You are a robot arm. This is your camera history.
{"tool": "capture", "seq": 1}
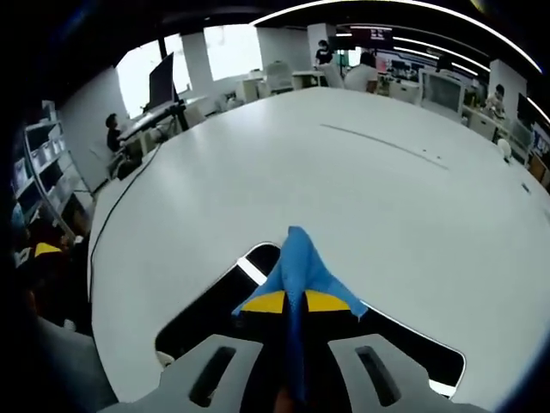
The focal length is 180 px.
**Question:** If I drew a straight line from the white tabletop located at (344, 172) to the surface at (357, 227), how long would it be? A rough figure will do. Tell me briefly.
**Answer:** Straight line: 4in.

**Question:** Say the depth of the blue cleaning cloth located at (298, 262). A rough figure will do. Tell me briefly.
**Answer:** Estimated at 5in.

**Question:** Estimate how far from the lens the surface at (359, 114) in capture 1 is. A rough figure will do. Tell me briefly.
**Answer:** Approximately 17in.

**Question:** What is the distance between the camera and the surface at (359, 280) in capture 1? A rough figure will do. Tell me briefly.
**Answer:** Close to 5in.

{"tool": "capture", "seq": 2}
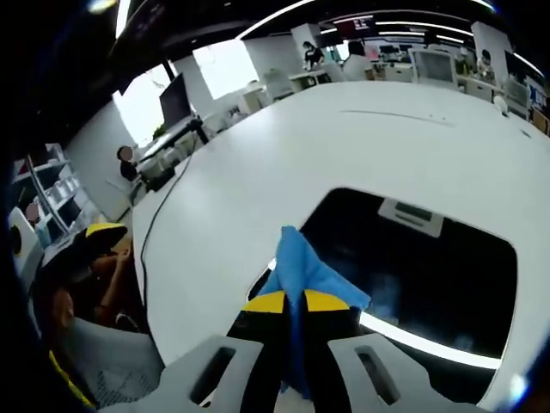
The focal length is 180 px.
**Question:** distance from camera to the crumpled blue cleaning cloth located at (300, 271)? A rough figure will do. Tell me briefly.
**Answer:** Somewhere near 5in.

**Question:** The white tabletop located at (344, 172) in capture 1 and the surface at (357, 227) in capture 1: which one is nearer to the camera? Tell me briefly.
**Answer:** the surface at (357, 227) in capture 1

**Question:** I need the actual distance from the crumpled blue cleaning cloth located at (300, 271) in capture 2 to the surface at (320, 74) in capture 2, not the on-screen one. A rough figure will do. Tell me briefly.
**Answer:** About 152in, straight-line.

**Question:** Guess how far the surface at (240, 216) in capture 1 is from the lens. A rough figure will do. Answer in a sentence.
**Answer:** I'd estimate 8in.

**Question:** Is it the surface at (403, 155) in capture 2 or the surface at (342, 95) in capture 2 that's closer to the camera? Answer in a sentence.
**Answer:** It's the surface at (403, 155) in capture 2.

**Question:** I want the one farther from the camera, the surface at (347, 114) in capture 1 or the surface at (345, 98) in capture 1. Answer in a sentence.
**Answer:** The surface at (345, 98) in capture 1 sits farther back.

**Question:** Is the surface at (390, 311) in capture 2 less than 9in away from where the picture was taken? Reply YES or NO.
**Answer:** YES.

